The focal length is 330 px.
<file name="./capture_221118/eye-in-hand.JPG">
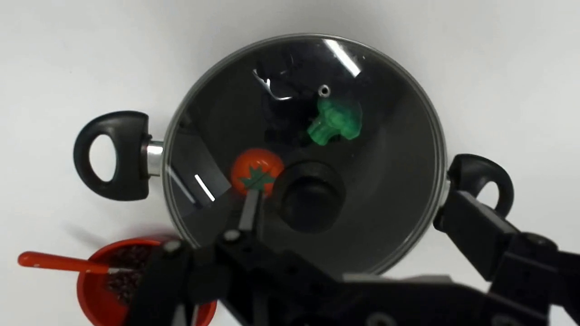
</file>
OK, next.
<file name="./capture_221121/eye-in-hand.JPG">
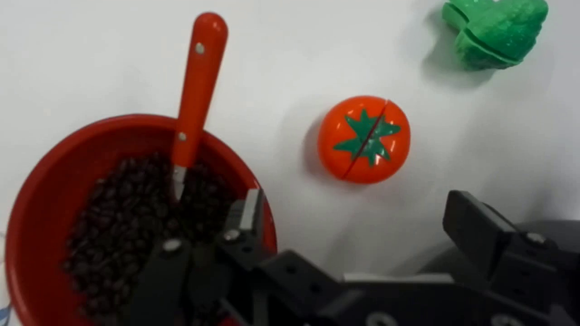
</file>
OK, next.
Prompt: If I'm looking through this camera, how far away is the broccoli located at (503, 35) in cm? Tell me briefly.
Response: About 19.5 cm from the camera.

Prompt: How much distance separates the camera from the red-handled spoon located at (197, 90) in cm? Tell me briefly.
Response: The camera is 17.3 cm from the red-handled spoon located at (197, 90).

